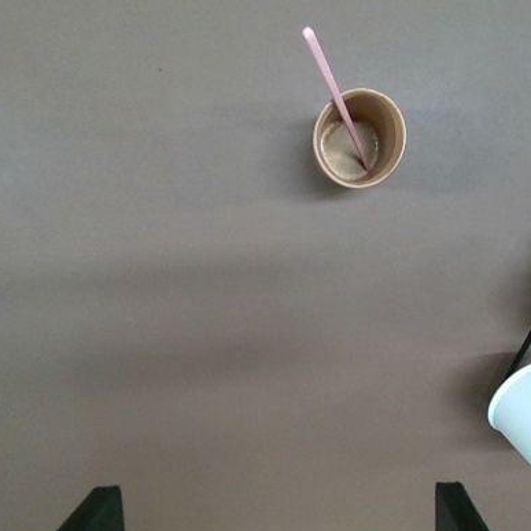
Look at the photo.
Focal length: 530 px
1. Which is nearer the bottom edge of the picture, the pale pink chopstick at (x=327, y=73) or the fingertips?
the fingertips
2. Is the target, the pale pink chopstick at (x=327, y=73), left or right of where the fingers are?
right
